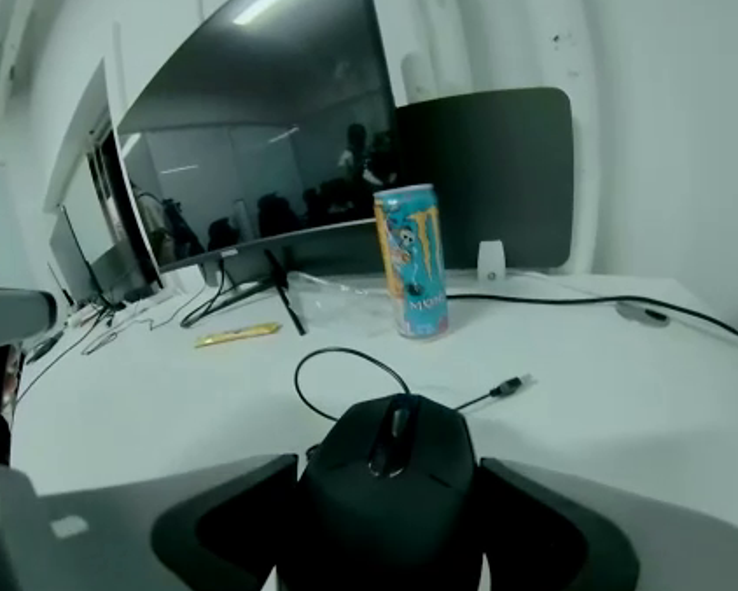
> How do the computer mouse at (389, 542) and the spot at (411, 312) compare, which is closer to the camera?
The computer mouse at (389, 542)
